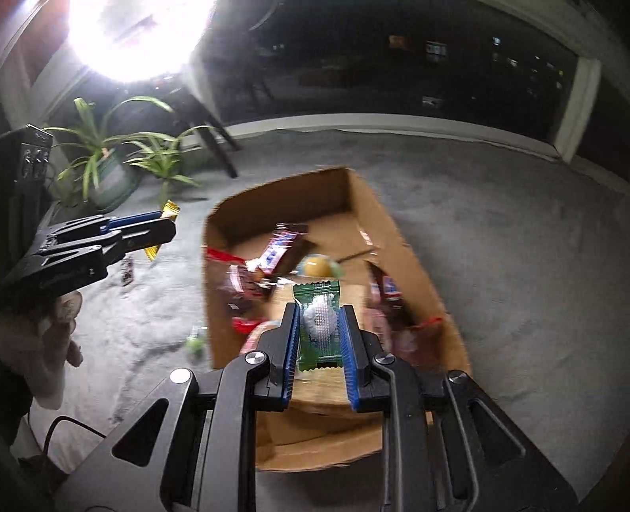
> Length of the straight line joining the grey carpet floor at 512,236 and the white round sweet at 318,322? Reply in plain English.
The 3D distance between the grey carpet floor at 512,236 and the white round sweet at 318,322 comes to 305 mm.
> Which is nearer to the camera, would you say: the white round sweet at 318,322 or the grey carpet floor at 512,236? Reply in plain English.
Measured from the camera, the closer of the white round sweet at 318,322 and the grey carpet floor at 512,236 is the white round sweet.
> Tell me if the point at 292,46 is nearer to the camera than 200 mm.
no
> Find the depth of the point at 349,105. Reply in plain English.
The distance between the lens and the point at 349,105 is 417 mm.
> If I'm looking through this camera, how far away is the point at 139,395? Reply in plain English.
The camera sees the point at 139,395 at a depth of 192 mm.
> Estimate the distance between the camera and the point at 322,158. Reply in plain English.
From the lens, the point at 322,158 is about 376 mm away.
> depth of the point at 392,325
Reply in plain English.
The z-distance from the camera to the point at 392,325 is 182 mm.
